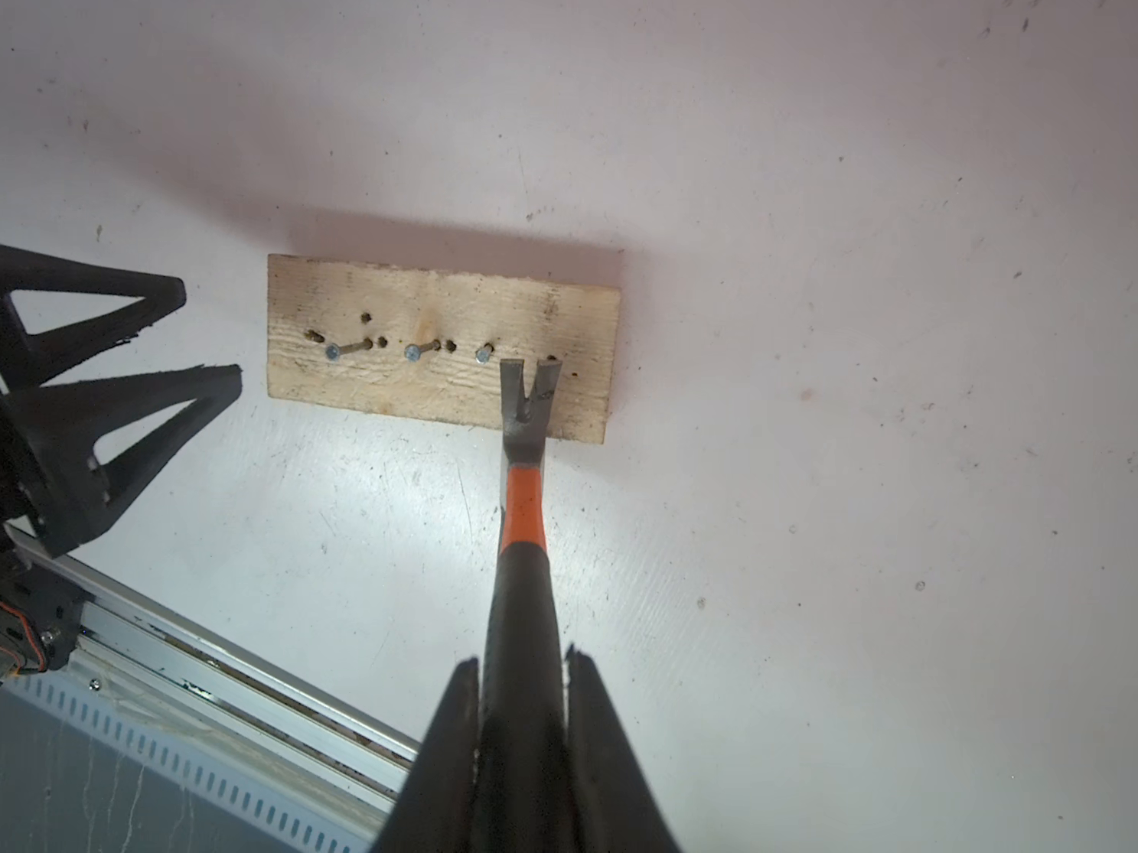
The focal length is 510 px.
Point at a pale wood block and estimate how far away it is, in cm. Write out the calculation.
Position in the image: (536, 319)
Edge pixels: (267, 329), (612, 366)
Span in pixels = sqrt((612 - 267)**2 + (366 - 329)**2) = 347 px
Actual span ~ 20.0 cm
Depth = focal length * actual span / span in pixels = 510 * 20.0 / 347 = 29.4 cm
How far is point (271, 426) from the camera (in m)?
0.35
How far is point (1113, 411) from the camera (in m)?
0.28
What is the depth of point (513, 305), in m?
0.28
